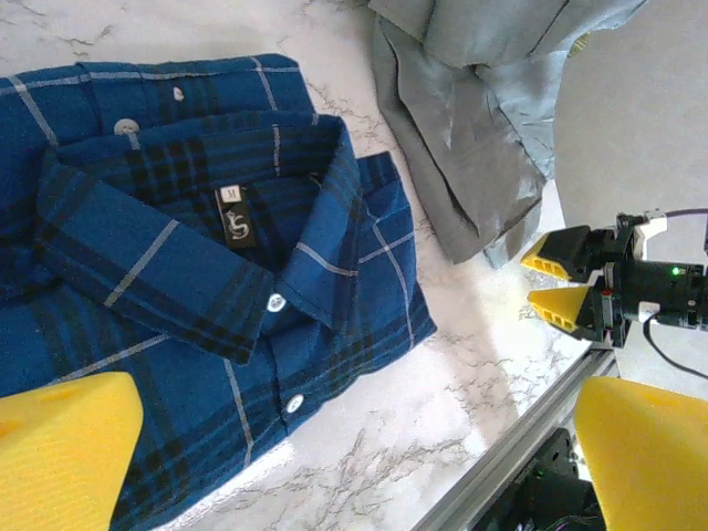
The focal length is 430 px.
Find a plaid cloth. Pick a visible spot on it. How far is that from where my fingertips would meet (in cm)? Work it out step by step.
Where the fingertips would meet: pixel (356, 398), depth: about 9.5 cm
Plaid cloth: pixel (122, 279), depth: about 19.1 cm
Ahead = object depth - fingertip depth = 19.1 - 9.5 = 9.6 cm
Right of the fingertips: about -10.3 cm
Down from the fingertips: about -2.3 cm
Distance = sqrt(ahead^2 + right^2 + down^2) = sqrt(9.6^2 + (-10.3)^2 + (-2.3)^2) = 14.3 cm
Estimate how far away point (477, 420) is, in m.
0.425
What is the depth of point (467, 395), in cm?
41.9
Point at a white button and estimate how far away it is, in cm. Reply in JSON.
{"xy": [299, 398], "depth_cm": 24.7}
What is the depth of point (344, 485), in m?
0.313
